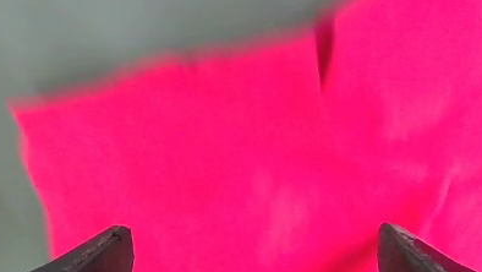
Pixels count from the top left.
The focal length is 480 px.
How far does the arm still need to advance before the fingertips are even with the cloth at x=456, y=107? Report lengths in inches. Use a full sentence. Along the gripper's pointing direction, the cloth at x=456, y=107 lies ahead of the fingertips by 4 inches.
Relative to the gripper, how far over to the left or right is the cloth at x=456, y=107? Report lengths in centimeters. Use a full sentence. The left/right displacement of the cloth at x=456, y=107 relative to the tool tip is 10 centimeters right.
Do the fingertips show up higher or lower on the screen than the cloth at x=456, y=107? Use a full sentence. The fingertips are lower in the image.
